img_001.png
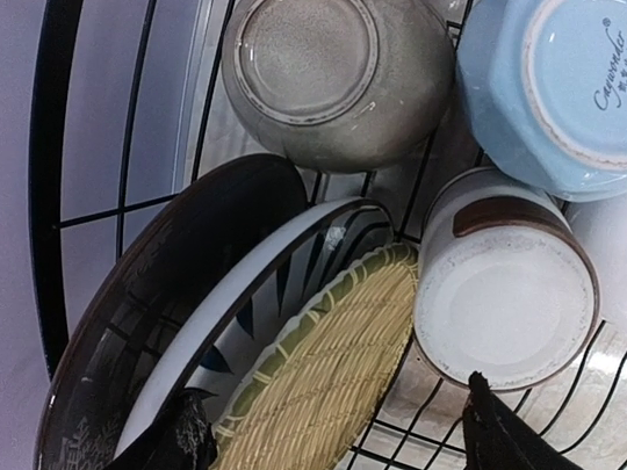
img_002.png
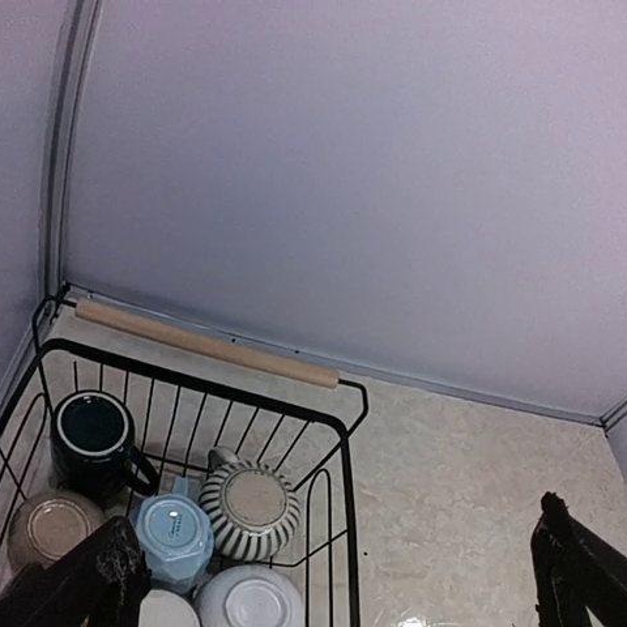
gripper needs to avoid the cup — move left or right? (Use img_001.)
left

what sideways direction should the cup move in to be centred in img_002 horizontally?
right

